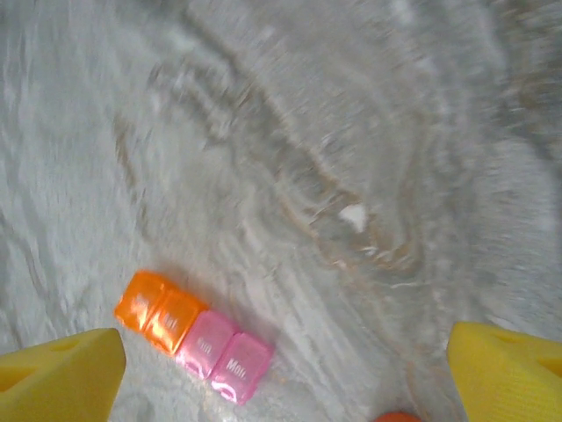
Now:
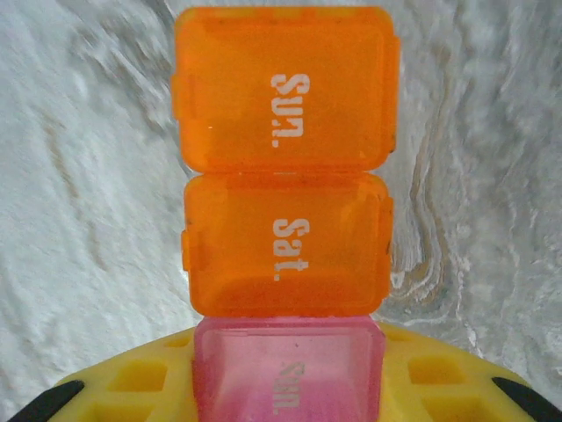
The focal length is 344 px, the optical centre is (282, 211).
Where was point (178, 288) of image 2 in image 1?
[216, 259]
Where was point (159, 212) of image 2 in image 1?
[209, 199]
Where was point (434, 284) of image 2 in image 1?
[412, 259]
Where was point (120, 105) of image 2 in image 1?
[188, 120]
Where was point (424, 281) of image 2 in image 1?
[406, 257]
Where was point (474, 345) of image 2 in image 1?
[438, 302]
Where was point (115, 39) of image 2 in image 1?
[192, 72]
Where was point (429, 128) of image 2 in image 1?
[411, 160]
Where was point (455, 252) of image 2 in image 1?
[425, 239]
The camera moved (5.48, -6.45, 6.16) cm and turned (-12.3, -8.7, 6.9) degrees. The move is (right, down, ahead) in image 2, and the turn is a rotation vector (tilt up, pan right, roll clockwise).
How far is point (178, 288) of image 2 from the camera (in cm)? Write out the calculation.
Same point in image 1: (216, 259)
Lens distortion: small
With the camera's turn undone = (216, 259) rotated by (12.3, 8.7, -6.9) degrees = (271, 189)
Disparity in y = 189 - 288 = -99 px
Pixels from centre = 189 - 211 = -22 px
Depth = (focal length * move down - pixels from centre * move ahead) / disparity = (344 * (-6.45) - (-22) * 6.16) / (-99) = (-2218.8 - (-135.52)) / (-99) = -2083.28 / (-99) = 21.0 cm
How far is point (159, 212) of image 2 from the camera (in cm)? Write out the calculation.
Same point in image 1: (209, 199)
Lens distortion: small
With the camera's turn undone = (209, 199) rotated by (12.3, 8.7, -6.9) degrees = (256, 130)
Disparity in x = 256 - 159 = 97 px
Pixels from centre = 256 - 282 = -26 px
Depth = (focal length * move right - pixels from centre * move ahead) / disparity = (344 * 5.48 - (-26) * 6.16) / 97 = (1885.12 - (-160.16)) / 97 = 2045.28 / 97 = 21.1 cm
